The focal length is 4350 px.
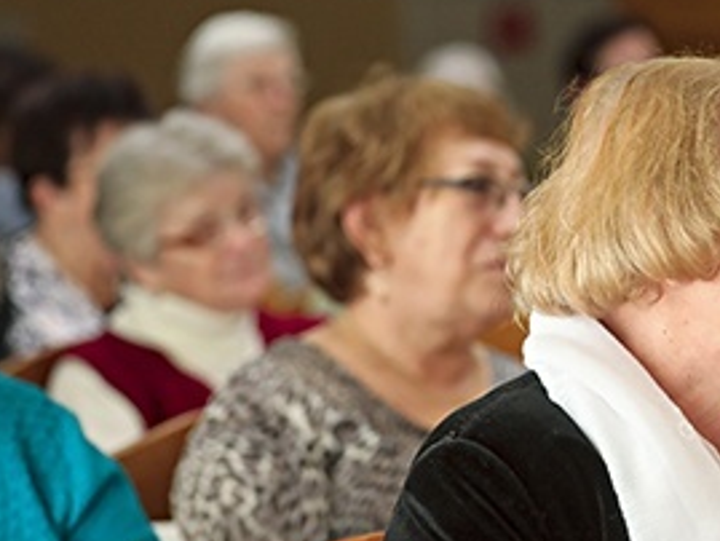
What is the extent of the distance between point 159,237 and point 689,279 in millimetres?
3940

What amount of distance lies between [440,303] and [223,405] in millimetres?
372

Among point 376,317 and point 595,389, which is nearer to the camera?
point 595,389

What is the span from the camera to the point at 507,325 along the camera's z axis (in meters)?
6.64

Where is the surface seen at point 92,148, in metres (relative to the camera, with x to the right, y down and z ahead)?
(-0.57, -0.26, 9.26)

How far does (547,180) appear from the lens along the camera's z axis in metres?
3.93

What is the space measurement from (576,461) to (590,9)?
15.6m

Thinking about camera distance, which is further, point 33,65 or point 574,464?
point 33,65

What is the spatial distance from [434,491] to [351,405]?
2.11 m

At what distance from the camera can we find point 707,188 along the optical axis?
3698 mm

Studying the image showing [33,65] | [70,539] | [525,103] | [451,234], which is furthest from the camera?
[525,103]

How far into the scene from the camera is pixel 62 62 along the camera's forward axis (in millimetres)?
19596

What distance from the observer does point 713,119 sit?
3.75m

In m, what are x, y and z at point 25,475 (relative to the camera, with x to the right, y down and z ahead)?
(-0.38, 0.23, 4.93)

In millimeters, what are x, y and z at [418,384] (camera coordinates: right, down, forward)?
(80, 155, 5923)

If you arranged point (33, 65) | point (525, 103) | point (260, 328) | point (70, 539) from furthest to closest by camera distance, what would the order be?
point (525, 103), point (33, 65), point (260, 328), point (70, 539)

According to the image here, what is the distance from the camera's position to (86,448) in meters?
5.04

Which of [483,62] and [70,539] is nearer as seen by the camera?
[70,539]

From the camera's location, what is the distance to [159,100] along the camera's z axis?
19494 mm

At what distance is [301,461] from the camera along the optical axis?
5631 millimetres

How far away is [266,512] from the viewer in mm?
5530

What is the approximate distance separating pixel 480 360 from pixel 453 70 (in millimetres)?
8182

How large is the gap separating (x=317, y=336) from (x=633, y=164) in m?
2.25
